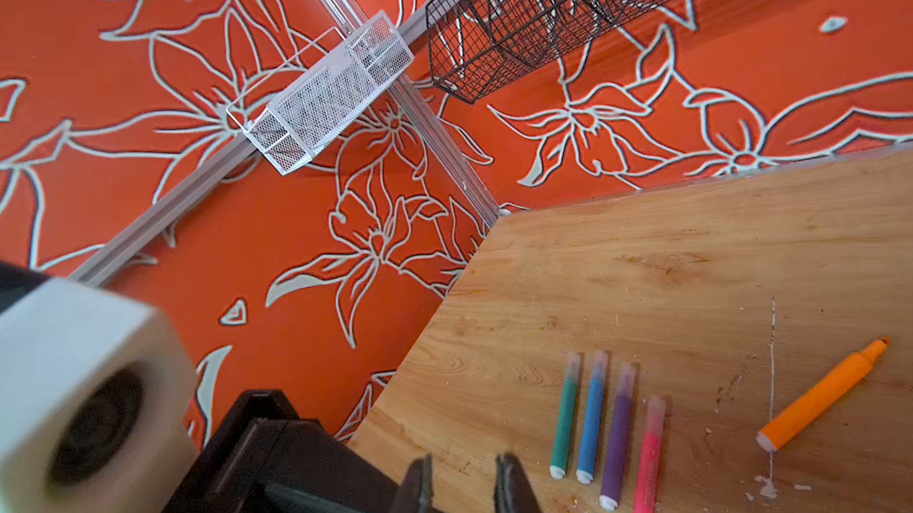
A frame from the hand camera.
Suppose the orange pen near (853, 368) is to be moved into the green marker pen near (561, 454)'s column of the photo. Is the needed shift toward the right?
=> No
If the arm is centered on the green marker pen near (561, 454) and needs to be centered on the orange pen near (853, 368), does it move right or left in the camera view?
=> Right
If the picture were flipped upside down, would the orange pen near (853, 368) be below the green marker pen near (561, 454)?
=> Yes
